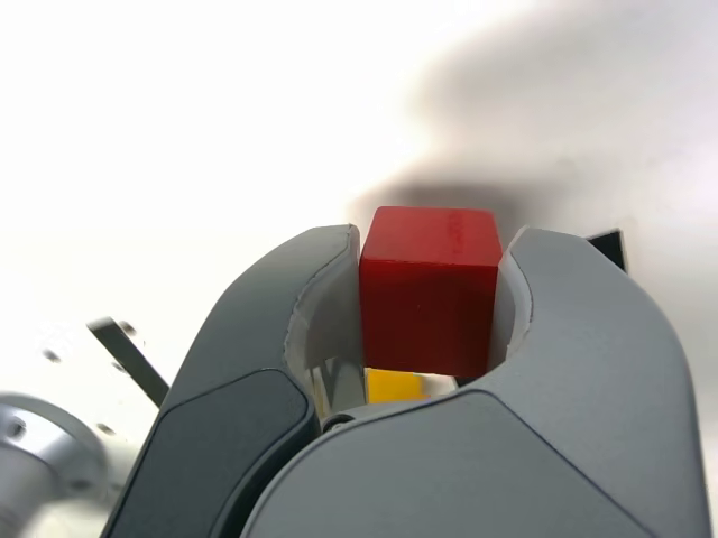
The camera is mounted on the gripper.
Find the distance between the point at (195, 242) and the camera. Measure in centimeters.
22.3 centimeters
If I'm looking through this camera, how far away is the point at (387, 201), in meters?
0.201 meters
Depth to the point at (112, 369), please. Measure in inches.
10.8 inches
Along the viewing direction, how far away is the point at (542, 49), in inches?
6.5 inches
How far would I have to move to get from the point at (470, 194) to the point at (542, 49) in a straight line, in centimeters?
6.2 centimeters
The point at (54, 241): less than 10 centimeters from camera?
nope
